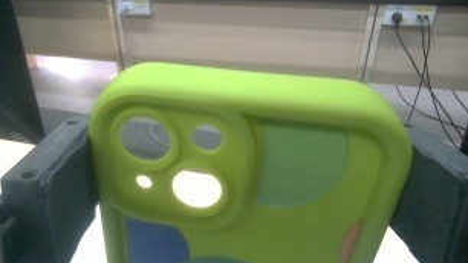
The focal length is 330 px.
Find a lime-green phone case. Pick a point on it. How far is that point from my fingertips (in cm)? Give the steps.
Where the fingertips would meet: pixel (228, 126), depth ~ 11.2 cm
Lime-green phone case: pixel (253, 162), depth ~ 8.0 cm
Ahead = object depth - fingertip depth = 8.0 - 11.2 = -3.2 cm
Right of the fingertips ~ 0.3 cm
Down from the fingertips ~ 0.7 cm
Total distance = sqrt(ahead**2 + right**2 + down**2) = sqrt((-3.2)**2 + 0.3**2 + 0.7**2) = 3.3 cm
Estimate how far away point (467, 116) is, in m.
1.629
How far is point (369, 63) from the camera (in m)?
1.426
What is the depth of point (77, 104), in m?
2.081
